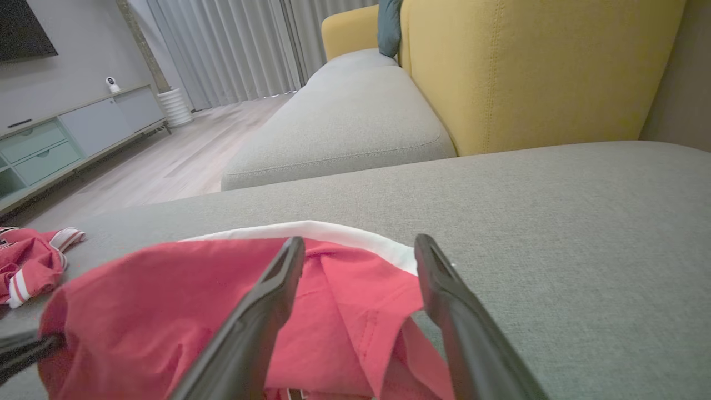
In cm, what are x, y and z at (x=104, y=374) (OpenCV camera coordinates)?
(-12.9, 7.8, 13.4)

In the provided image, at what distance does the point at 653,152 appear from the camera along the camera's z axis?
0.335 meters

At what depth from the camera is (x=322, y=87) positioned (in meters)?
1.145

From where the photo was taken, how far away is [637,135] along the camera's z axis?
1.559 ft

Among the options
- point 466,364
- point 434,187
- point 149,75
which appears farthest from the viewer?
point 149,75

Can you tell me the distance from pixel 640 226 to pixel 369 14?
8.943 feet

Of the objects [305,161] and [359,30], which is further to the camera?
[359,30]

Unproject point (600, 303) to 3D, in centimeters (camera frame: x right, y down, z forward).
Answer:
(16.4, 5.5, 17.7)

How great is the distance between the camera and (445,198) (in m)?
0.303

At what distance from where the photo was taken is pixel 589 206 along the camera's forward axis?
255 mm

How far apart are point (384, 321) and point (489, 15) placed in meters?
0.504

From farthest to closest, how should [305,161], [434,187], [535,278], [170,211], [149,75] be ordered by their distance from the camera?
[149,75] → [305,161] → [170,211] → [434,187] → [535,278]

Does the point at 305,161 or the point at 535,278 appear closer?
the point at 535,278

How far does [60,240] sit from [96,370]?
15.57 inches

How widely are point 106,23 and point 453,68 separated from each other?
3.615m

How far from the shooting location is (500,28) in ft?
1.332

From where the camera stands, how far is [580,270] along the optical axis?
0.655 ft

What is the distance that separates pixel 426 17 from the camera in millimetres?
840

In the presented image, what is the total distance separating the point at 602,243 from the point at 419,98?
708 mm

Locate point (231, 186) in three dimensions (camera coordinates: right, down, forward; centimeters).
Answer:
(-28.7, -8.2, 63.3)

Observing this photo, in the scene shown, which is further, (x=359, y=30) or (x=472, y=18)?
(x=359, y=30)

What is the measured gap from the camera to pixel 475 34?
1.467 ft

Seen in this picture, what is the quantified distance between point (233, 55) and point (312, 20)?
1070mm
